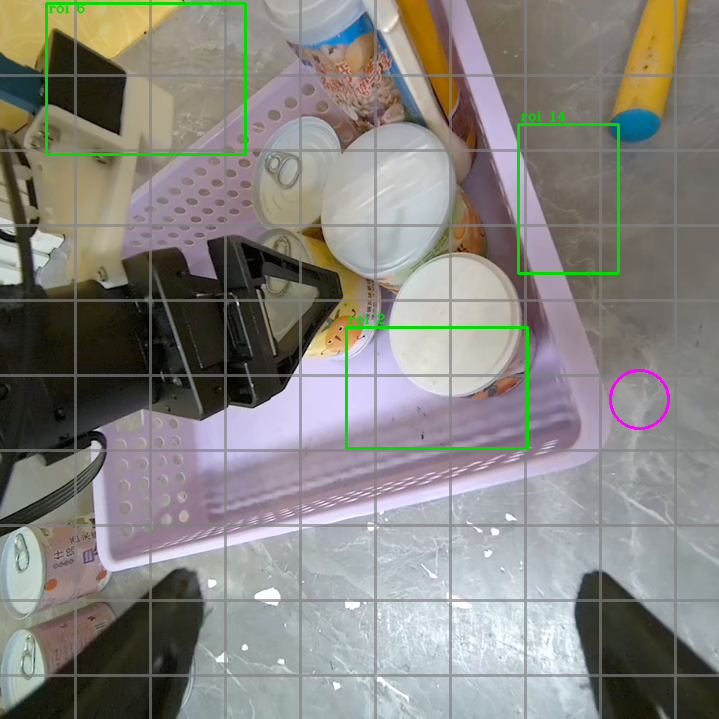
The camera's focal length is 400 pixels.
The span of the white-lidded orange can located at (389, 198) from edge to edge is 7.7 centimetres.
